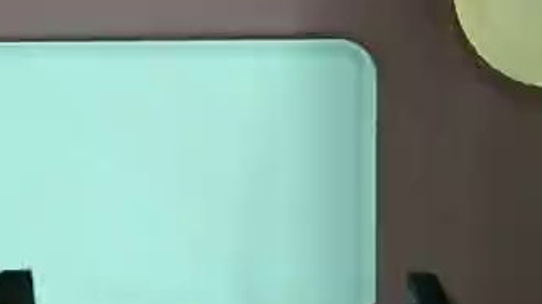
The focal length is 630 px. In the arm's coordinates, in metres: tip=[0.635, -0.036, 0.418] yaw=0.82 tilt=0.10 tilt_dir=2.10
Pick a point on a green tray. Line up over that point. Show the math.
Green tray: at (179, 186)
Where the gripper would land: (242, 118)
Gap right in the image: about -0.057 m
Gap up in the image: about -0.061 m
Image right, in the arm's axes = (cos(yaw), sin(yaw)) = (cos(0.82), sin(0.82)) = (0.682, 0.731)
Image up, in the arm's axes = (-sin(yaw), cos(yaw)) = (-0.731, 0.682)
Move = gap right * image right + gap up * image up = -0.057 * (0.682, 0.731) + (-0.061) * (-0.731, 0.682) = (0.006, -0.083) m
New position = tip + move = (0.635, -0.036) + (0.006, -0.083) = (0.641, -0.119) m
Distance to move = sqrt(0.006^2 + (-0.083)^2) = 0.083 m
Lined up to begin with (within 0.02 m)? 0.083 >= 0.02, so no
